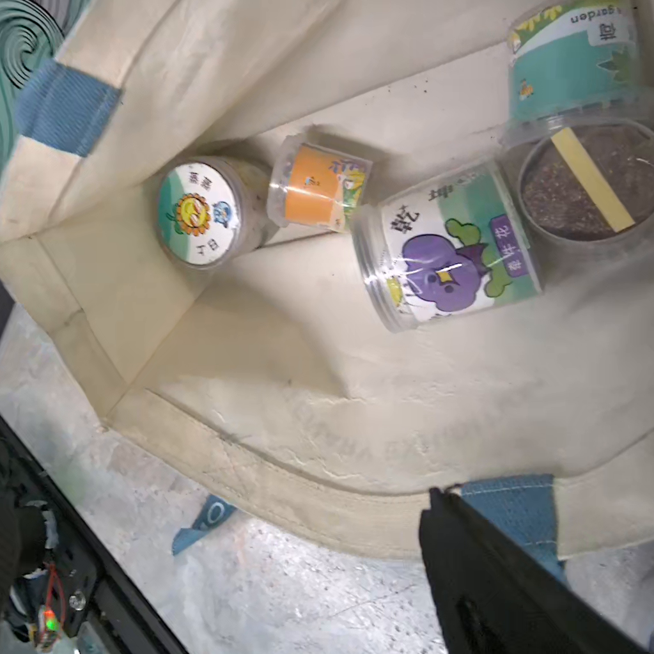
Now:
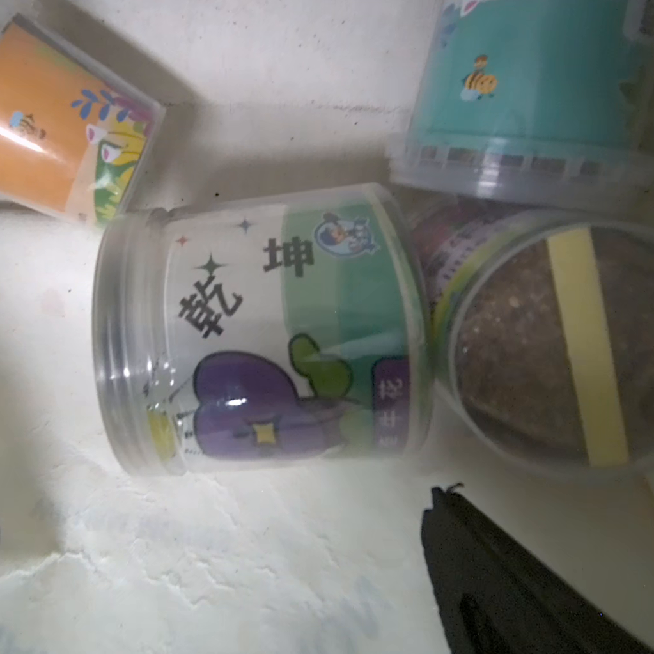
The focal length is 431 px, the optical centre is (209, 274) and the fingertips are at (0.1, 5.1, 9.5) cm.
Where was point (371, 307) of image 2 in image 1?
[483, 198]
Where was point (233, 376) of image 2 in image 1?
[420, 247]
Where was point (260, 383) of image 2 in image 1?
[434, 247]
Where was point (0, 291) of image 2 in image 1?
[296, 283]
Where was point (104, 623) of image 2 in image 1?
[380, 424]
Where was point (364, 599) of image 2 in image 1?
[537, 376]
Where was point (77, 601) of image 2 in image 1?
[362, 417]
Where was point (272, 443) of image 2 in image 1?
[450, 280]
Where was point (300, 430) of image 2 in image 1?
[461, 267]
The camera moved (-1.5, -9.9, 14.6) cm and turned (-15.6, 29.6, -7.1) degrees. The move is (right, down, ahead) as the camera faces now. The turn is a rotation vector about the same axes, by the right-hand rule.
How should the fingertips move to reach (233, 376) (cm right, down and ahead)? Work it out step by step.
Match in image 1: (420, 247)
Lens distortion: small
Corrected for the turn = (420, 247) rotated by (15.6, -29.6, 7.1) degrees = (194, 143)
Shift in y = 143 − 376 = -233 px
Pixels from centre = 143 − 274 = -131 px
Depth = (focal length × move down − pixels from centre × move ahead) / shift = (431 × (-9.9) − (-131) × 14.6) / (-233) = (-4266.9 − (-1912.6)) / (-233) = -2354.3 / (-233) = 10.1 cm
Right of the camera ≈ 0.6 cm
Down from the camera ≈ 2.2 cm
From the fingertips = (right, down, depth) − fingertips = (0.6, 2.2, 10.1) − (0.1, 5.1, 9.5) = (0.5, -2.9, 0.6) cm
If I closed now, would that point be between the fingertips? no
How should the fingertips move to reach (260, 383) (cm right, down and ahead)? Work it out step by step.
Match in image 1: (434, 247)
Lens distortion: small
Corrected for the turn = (434, 247) rotated by (15.6, -29.6, 7.1) degrees = (206, 146)
Shift in y = 146 − 383 = -237 px
Pixels from centre = 146 − 274 = -128 px
Depth = (focal length × move down − pixels from centre × move ahead) / shift = (431 × (-9.9) − (-128) × 14.6) / (-237) = (-4266.9 − (-1868.8)) / (-237) = -2398.1 / (-237) = 10.1 cm
Right of the camera ≈ 1.2 cm
Down from the camera ≈ 2.4 cm
From the fingertips = (right, down, depth) − fingertips = (1.2, 2.4, 10.1) − (0.1, 5.1, 9.5) = (1.1, -2.7, 0.6) cm
If I closed now, would that point be between the fingertips? no
